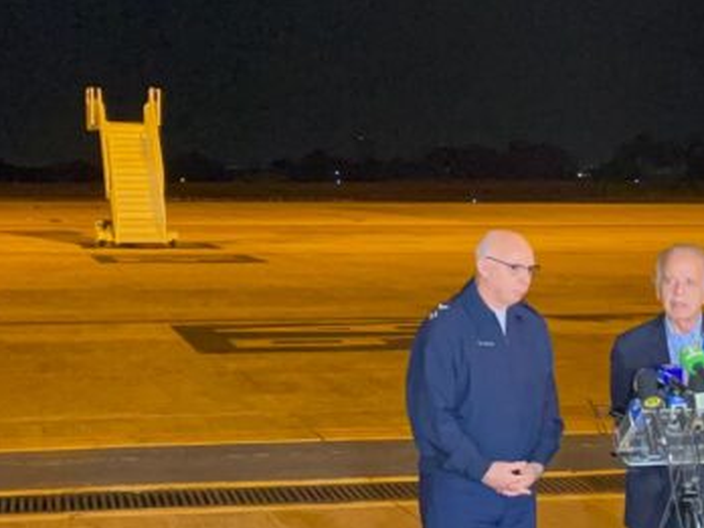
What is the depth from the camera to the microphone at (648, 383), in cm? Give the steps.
Opposite edges: (646, 366), (646, 399)
Real size across the line of sight ≈ 9.1 cm
Apparent size = 399 - 366 = 33 px
Focal length ≈ 1530 px
Distance = focal length × real size / apparent size = 1530 × 9.1 / 33 = 421.9 cm
